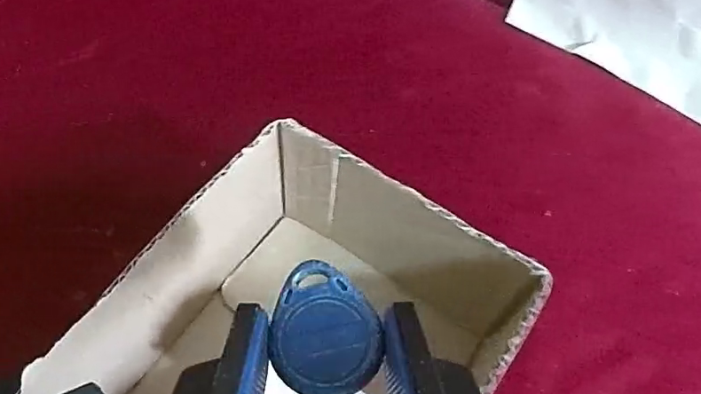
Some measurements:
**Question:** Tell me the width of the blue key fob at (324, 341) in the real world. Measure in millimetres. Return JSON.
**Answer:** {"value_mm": 24}

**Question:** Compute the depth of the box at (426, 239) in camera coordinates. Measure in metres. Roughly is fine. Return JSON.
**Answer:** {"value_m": 0.20}

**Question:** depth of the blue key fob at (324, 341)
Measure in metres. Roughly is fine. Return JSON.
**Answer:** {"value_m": 0.11}

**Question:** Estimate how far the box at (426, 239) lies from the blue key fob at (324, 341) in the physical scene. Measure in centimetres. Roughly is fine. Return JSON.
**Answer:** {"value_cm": 11}

